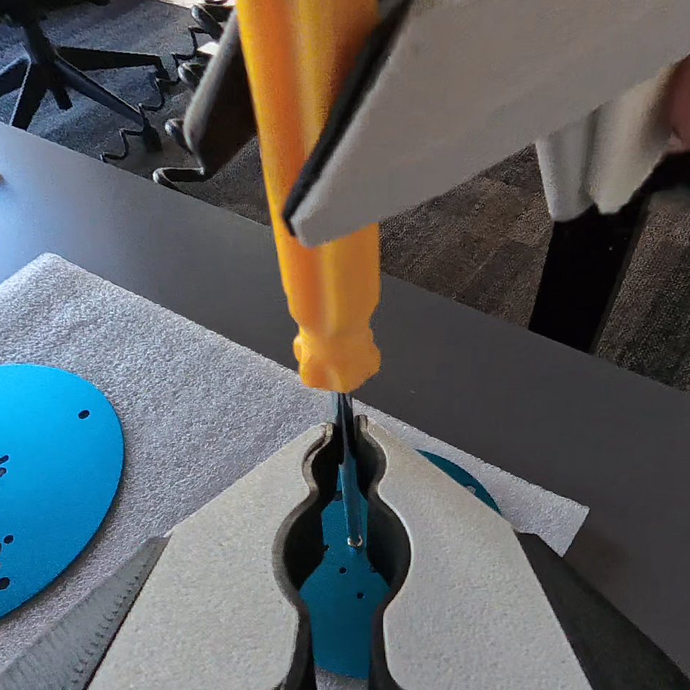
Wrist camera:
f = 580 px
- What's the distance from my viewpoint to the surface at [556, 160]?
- Estimated at 10 centimetres.
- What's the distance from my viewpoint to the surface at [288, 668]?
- Estimated at 7 centimetres.
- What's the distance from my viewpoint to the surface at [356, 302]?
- Estimated at 10 centimetres.
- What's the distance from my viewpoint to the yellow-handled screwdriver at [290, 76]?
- Estimated at 8 centimetres.
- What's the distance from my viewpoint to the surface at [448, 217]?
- Estimated at 157 centimetres.
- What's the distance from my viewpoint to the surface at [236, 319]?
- Estimated at 27 centimetres.
